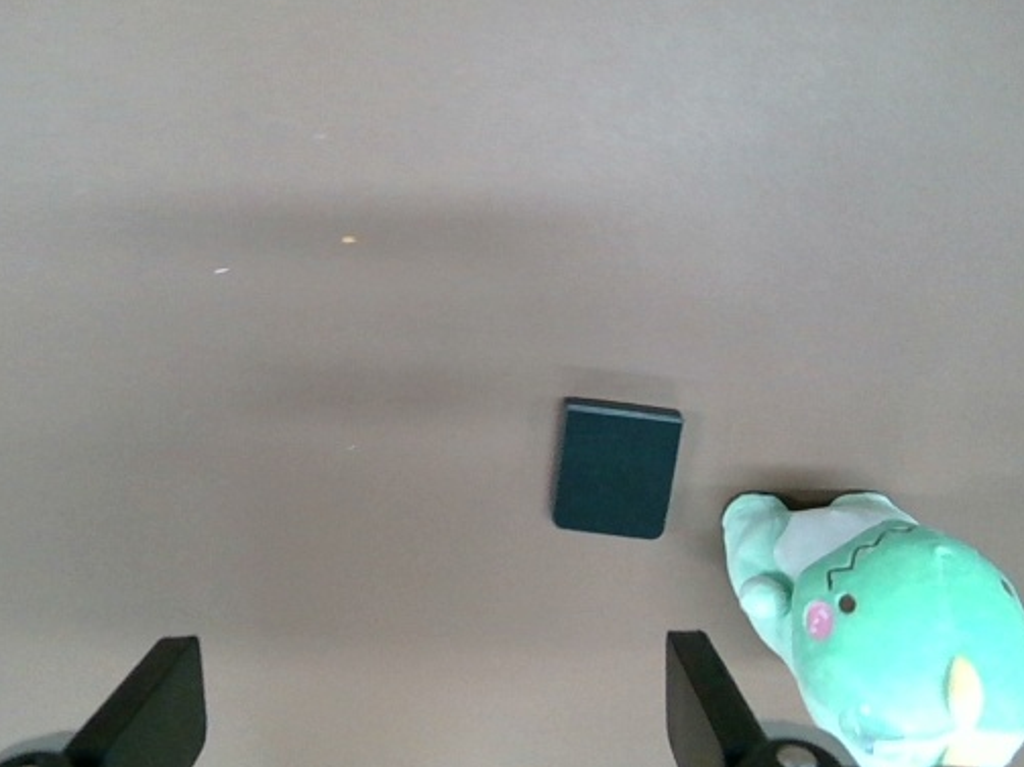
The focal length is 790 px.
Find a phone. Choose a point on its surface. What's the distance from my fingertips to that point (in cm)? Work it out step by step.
Where the fingertips would meet: at (435, 647), depth ~ 16.4 cm
Phone: at (619, 464), depth ~ 48.8 cm
Forward = object depth - fingertip depth = 48.8 - 16.4 = 32.4 cm
Right of the fingertips ~ 9.3 cm
Down from the fingertips ~ 0.4 cm
Distance = sqrt(forward**2 + right**2 + down**2) = sqrt(32.4**2 + 9.3**2 + 0.4**2) = 33.7 cm
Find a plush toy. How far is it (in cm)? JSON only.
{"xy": [890, 633], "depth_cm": 33.4}
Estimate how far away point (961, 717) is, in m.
0.321
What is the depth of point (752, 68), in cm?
43.2
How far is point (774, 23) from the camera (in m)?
0.426
